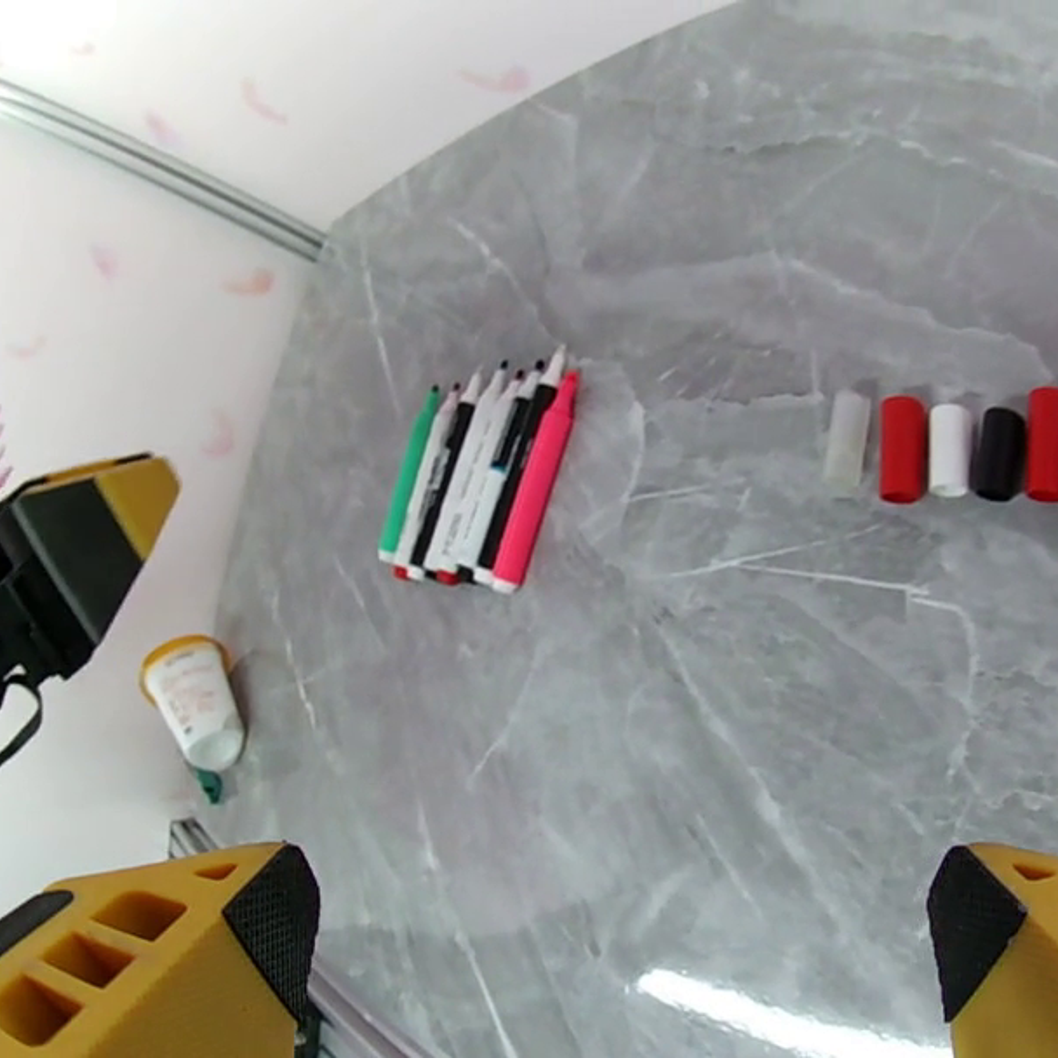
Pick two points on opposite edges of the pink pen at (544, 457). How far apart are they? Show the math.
Actual span ≈ 12.5 cm
Edge pixels: (502, 592), (572, 372)
Span in pixels = √((572 - 502)² + (592 - 372)²) = 231 px
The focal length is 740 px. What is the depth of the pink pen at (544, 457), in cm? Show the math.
Distance from the camera = focal length × actual span / span in pixels = 740 × 12.5 / 231 = 40.0 cm
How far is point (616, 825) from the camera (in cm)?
30.9
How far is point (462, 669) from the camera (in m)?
0.405
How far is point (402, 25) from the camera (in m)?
0.470
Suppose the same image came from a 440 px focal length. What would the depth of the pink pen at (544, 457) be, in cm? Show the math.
Distance from the camera = focal length × actual span / span in pixels = 440 × 12.5 / 231 = 23.8 cm
